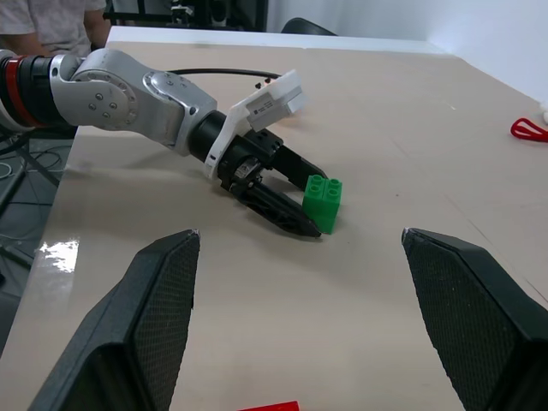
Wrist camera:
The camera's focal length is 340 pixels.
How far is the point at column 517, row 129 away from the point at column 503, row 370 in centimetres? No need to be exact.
About 54 cm
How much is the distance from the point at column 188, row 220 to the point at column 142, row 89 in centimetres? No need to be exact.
About 11 cm
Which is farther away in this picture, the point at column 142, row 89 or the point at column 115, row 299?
The point at column 142, row 89
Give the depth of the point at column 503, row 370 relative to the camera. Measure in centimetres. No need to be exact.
About 6 cm
